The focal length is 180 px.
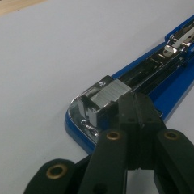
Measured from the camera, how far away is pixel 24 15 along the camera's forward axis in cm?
23.5

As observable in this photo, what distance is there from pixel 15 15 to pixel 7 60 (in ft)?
0.31

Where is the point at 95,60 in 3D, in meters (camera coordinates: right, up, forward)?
(-0.001, 0.035, 0.173)

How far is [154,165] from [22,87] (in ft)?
0.41

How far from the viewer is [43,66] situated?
6.71 inches

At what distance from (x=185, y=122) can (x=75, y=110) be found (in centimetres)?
8.1

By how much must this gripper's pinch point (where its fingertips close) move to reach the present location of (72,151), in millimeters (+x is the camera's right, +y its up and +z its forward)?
(-38, -29, 6)

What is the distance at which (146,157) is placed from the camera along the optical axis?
0.242 ft

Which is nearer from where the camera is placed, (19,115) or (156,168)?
(156,168)

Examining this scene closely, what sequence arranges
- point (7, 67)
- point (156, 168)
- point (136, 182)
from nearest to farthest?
1. point (156, 168)
2. point (136, 182)
3. point (7, 67)

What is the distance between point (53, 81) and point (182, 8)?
210 millimetres

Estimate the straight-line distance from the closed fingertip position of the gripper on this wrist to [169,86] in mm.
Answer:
43

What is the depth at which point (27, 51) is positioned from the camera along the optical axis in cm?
18.6

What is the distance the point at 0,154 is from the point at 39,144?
0.02 m

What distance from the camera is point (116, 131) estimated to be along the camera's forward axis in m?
0.07

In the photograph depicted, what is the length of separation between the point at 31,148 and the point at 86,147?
0.124ft

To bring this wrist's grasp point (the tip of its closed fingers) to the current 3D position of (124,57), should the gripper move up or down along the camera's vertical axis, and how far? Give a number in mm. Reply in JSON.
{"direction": "up", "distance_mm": 46}

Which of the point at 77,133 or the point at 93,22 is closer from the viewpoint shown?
the point at 77,133

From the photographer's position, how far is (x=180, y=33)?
0.469 ft

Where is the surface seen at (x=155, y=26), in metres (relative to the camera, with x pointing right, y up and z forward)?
(0.072, 0.086, 0.208)

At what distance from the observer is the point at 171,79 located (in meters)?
0.13

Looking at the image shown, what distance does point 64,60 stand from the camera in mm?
174

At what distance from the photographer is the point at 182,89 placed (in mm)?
133

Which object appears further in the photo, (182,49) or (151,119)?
(182,49)

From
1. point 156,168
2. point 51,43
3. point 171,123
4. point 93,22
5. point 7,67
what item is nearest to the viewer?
point 156,168

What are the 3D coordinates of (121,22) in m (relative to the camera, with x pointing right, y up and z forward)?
(0.031, 0.094, 0.217)

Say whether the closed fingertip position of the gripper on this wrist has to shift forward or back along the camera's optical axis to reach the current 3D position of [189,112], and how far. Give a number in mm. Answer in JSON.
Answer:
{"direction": "forward", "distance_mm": 19}
